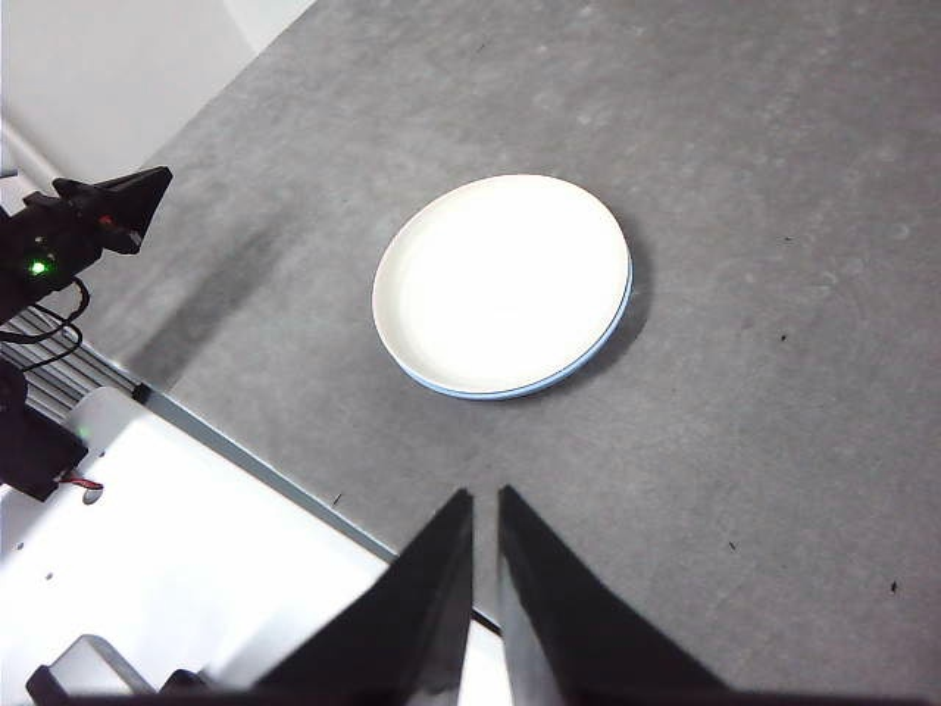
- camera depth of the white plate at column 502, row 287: 53.0 cm
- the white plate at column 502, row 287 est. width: 19.9 cm
